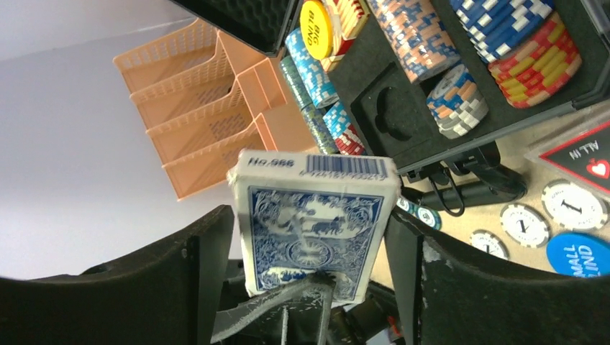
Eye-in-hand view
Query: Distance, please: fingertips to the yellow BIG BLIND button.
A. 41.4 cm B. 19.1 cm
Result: B.
